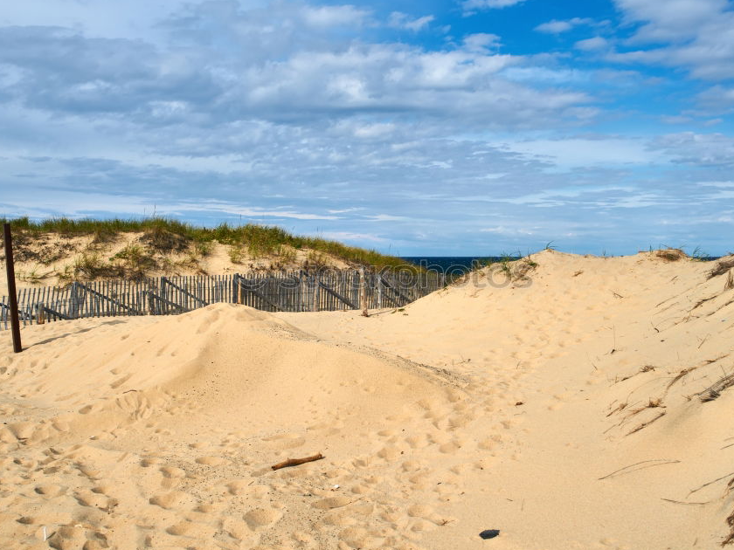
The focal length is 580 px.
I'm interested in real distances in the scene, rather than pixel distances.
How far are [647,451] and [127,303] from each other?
515 inches

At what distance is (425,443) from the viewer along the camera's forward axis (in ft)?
17.7

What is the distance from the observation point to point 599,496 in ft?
12.4

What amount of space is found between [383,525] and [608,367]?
14.3ft

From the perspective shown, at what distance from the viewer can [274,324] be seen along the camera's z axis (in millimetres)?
8493

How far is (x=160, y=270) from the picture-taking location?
20.4 meters

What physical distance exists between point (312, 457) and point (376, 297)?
11929mm

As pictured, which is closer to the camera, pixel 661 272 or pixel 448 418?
pixel 448 418

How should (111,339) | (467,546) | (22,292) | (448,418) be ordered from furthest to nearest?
(22,292) → (111,339) → (448,418) → (467,546)

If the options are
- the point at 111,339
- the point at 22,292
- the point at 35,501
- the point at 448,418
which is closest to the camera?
the point at 35,501

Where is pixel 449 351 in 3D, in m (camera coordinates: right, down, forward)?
(1.41, 1.30, 9.83)

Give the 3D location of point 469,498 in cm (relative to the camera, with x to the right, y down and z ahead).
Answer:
(74, 161, 413)

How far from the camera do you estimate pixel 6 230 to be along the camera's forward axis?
10128mm

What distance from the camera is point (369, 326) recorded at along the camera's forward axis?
40.1ft

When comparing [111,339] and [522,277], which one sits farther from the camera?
[522,277]

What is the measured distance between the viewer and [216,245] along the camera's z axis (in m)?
22.6

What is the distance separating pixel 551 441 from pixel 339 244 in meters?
21.1

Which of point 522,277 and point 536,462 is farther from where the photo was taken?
point 522,277

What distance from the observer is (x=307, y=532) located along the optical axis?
3.65m

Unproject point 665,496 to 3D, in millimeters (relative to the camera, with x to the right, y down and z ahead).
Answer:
(1806, 1341, 3445)

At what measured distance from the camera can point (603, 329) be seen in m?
9.38

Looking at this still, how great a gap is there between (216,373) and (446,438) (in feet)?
10.1

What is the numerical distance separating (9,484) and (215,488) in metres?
1.60
